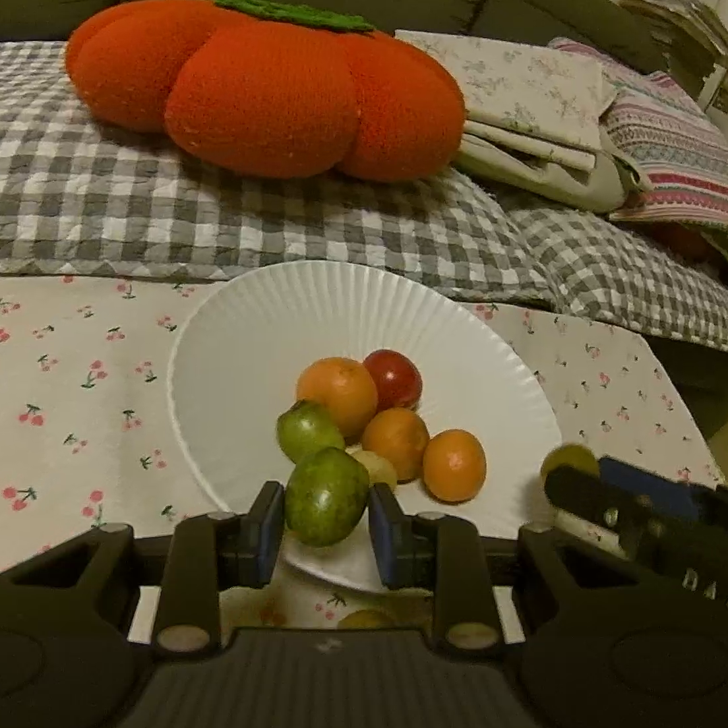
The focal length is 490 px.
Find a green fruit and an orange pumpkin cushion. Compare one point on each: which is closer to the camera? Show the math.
Green fruit: pixel (328, 496), depth ≈ 14.6 cm
Orange pumpkin cushion: pixel (262, 84), depth ≈ 26.7 cm
Compare the depths: 14.6 < 26.7
Closer: green fruit
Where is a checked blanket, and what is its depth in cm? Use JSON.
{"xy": [4, 186], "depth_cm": 26.2}
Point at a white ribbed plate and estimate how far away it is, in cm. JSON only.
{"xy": [268, 304], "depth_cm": 27.9}
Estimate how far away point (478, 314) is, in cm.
36.4
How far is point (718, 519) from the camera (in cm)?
15.0
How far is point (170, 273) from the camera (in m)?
0.304
